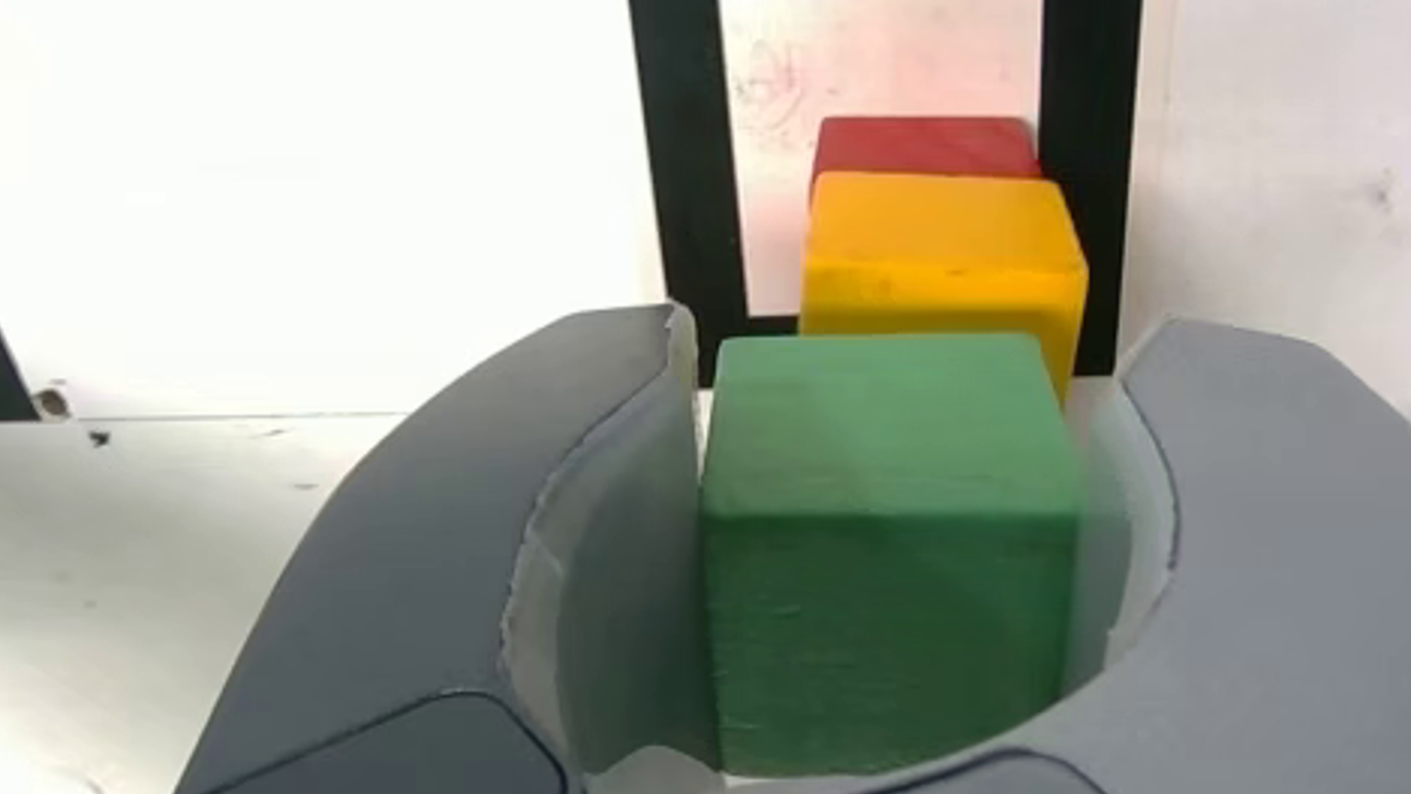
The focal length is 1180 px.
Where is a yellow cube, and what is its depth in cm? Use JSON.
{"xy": [916, 251], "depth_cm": 17.3}
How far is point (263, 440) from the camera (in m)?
0.297
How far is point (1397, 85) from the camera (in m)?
0.219
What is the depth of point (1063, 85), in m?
0.227
